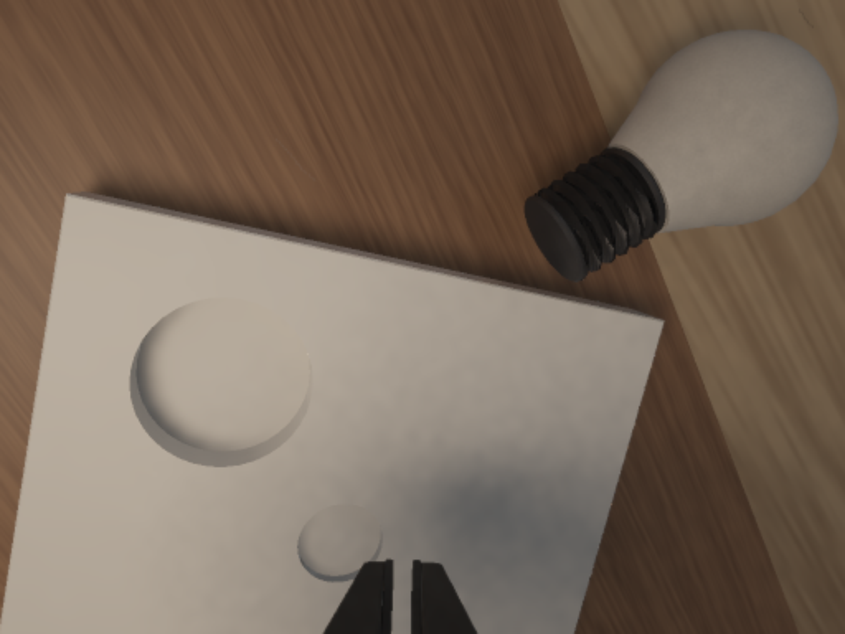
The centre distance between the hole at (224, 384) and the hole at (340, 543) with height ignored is 5.4 centimetres.
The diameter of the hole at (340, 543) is 2.3 centimetres.
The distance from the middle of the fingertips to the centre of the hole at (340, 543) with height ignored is 1.9 centimetres.
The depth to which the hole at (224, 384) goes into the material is 1.0 centimetres.
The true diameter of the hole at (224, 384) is 4.3 centimetres.
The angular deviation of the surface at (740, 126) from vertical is 59°.
